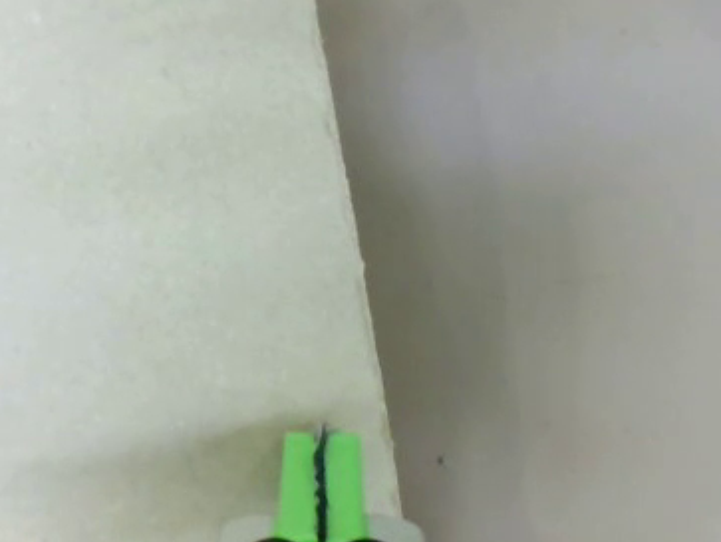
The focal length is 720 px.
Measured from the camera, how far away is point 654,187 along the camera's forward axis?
0.673 ft

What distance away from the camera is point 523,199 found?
0.208 meters

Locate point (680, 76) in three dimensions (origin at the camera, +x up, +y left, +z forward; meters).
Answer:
(0.058, -0.098, 0.196)

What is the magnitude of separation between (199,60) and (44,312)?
56mm

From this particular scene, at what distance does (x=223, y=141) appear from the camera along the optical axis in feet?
0.417

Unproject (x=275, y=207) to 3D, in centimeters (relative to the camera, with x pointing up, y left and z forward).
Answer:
(1.2, 1.6, 13.2)

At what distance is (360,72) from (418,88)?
0.017 meters

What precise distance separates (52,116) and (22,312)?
38 millimetres

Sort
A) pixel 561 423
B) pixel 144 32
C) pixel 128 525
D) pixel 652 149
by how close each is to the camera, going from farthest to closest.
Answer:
pixel 561 423 → pixel 652 149 → pixel 128 525 → pixel 144 32

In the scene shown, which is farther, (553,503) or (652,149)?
(553,503)

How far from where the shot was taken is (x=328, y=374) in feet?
0.464

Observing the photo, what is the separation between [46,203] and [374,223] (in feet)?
0.358

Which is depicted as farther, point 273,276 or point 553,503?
point 553,503

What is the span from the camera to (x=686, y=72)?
0.195 metres

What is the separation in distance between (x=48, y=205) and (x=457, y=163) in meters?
0.122

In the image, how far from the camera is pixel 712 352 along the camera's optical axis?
0.715ft

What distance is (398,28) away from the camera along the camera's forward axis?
19.6cm

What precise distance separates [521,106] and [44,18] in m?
0.135

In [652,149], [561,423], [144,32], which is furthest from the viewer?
[561,423]

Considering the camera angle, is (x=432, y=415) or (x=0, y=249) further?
(x=432, y=415)

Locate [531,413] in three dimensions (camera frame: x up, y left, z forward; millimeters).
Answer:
(-47, -57, 226)

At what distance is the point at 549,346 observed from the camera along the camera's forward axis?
0.721 feet

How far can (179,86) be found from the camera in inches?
4.84
